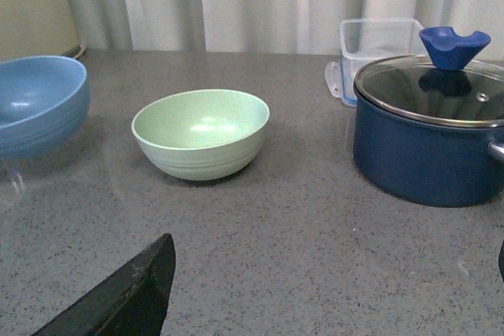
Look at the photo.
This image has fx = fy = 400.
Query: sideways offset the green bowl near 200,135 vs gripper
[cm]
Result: left: 11.9
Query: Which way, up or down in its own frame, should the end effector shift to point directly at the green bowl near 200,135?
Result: down
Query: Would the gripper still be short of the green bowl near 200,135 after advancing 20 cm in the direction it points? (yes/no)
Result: yes
